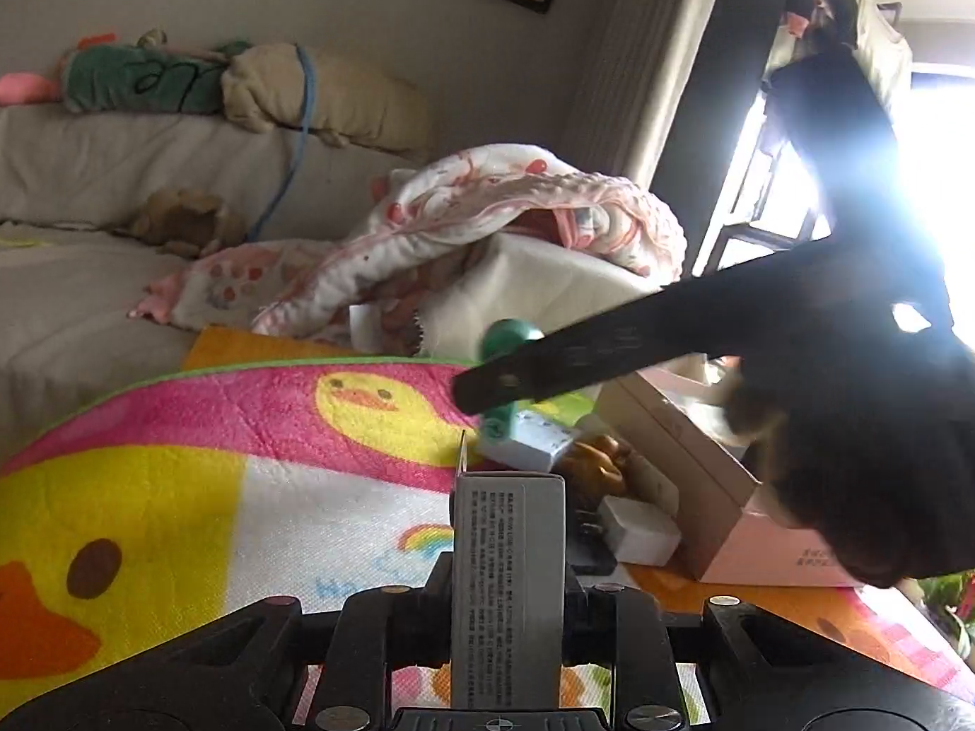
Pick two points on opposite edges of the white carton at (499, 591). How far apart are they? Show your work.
Actual span ≈ 2.1 cm
Endpoints: (452, 590), (565, 593)
Span in the image = √((565 − 452)² + (593 − 590)²) = 113 px
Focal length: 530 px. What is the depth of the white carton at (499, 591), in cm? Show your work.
Distance from the camera = focal length × actual span ÷ span in the image = 530 × 2.1 ÷ 113 = 9.8 cm
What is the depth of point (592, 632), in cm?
9.6
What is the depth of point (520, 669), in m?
0.089
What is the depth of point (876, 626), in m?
0.290
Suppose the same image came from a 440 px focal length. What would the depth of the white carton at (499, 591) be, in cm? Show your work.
Distance from the camera = focal length × actual span ÷ span in the image = 440 × 2.1 ÷ 113 = 8.2 cm
